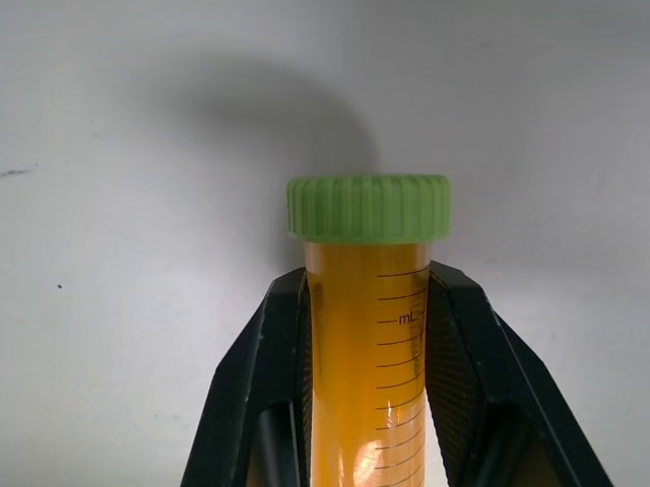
What's the z-distance of the green cap at pixel (x=368, y=207) from the camera?
A) 0.050 m
B) 0.117 m
C) 0.076 m
C
Please report the distance between the lens and pixel (x=108, y=170).
A) 0.164 m
B) 0.110 m
C) 0.073 m
B
What distance separates pixel (x=323, y=417) from the camera?
A) 0.023 m
B) 0.057 m
C) 0.036 m
D) 0.090 m
D
the depth at pixel (x=342, y=145)?
A) 0.105 m
B) 0.147 m
A
